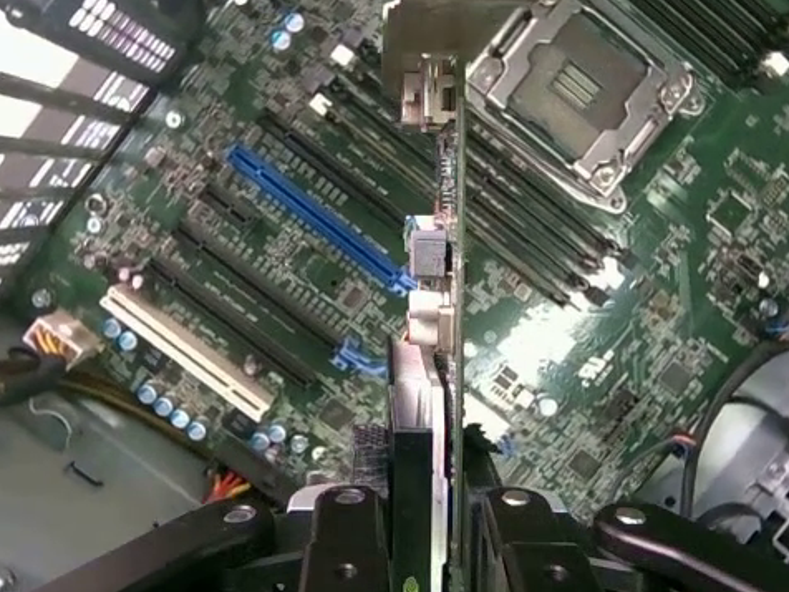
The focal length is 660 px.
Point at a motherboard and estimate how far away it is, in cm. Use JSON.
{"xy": [231, 256], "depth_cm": 28.8}
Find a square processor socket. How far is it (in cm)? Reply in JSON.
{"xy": [574, 85], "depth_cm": 28.7}
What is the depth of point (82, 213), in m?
0.29
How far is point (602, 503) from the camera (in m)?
0.30
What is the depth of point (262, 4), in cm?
28.3
